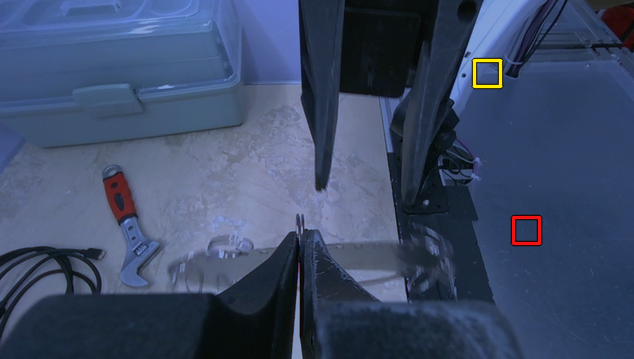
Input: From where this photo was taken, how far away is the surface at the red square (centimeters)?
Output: Seen from the camera, the surface at the red square lies at a depth of 48.2cm.
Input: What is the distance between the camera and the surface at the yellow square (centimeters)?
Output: The estimated depth of the surface at the yellow square from the camera is 71.0cm.
